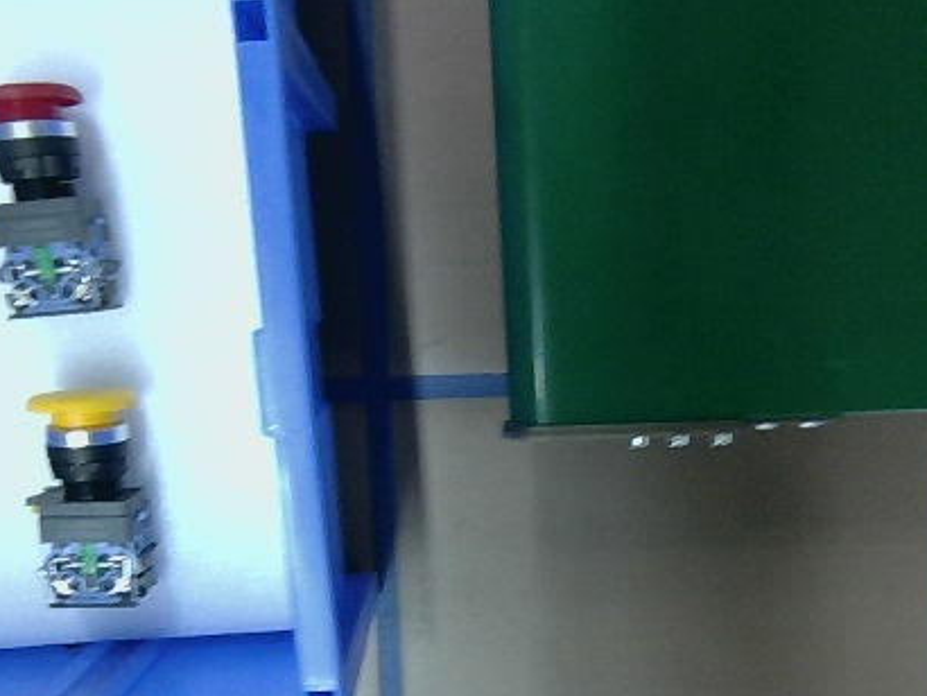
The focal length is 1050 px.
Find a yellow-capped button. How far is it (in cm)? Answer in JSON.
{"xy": [98, 407], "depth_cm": 37.5}
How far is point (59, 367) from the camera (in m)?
0.391
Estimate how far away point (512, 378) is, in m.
0.345
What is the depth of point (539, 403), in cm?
33.8
